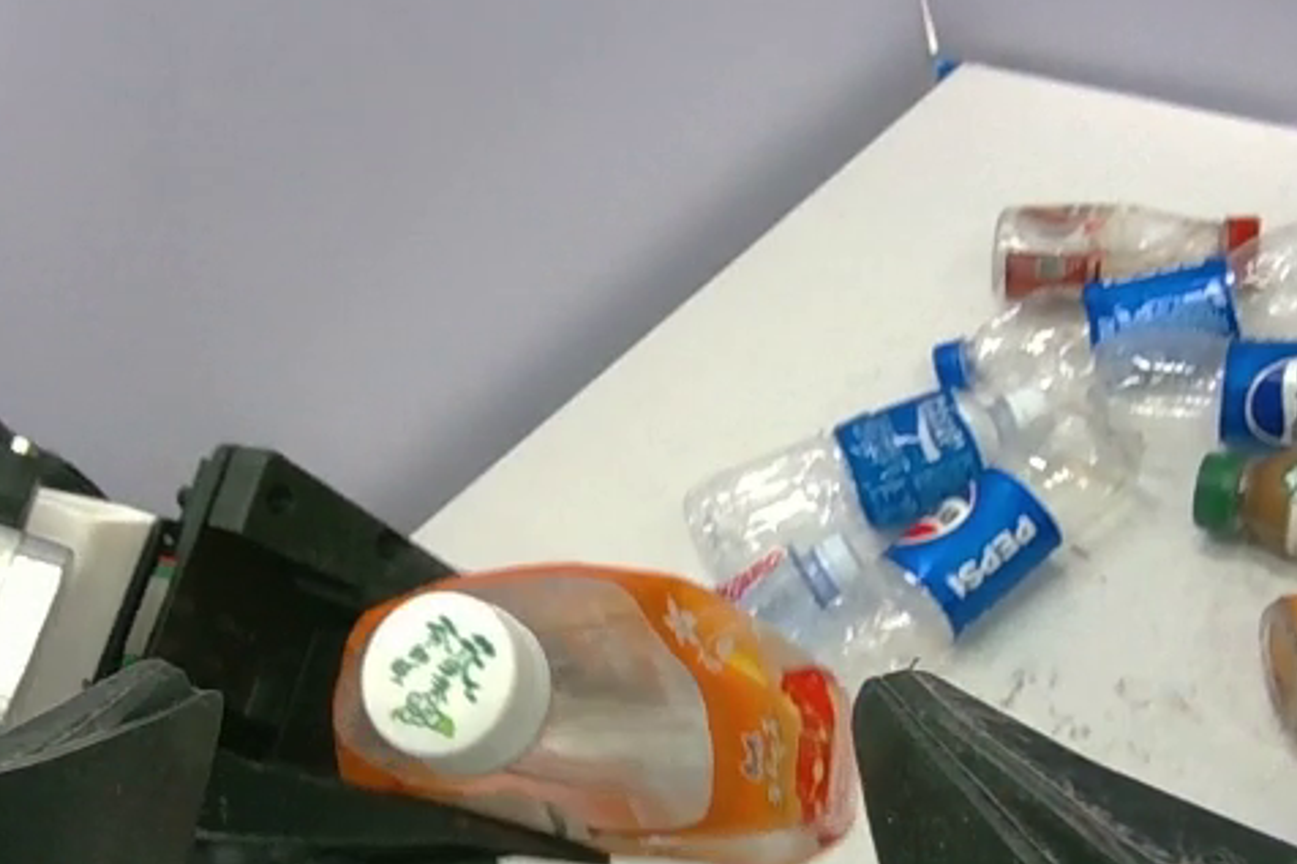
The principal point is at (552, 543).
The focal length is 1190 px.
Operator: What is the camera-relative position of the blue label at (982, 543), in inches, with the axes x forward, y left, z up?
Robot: 23.8, -8.6, 0.0
